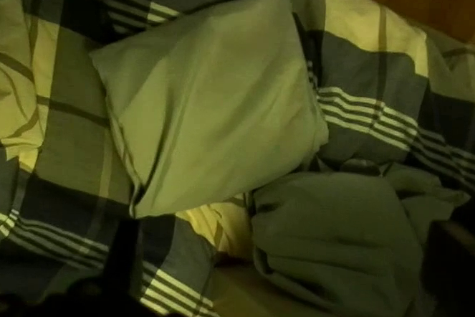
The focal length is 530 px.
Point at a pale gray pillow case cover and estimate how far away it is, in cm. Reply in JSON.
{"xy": [212, 102], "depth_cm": 49.5}
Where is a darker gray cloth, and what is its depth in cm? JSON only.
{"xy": [327, 239], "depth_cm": 49.1}
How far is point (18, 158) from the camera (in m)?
0.524
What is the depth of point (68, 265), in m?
0.512
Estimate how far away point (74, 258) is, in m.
0.518
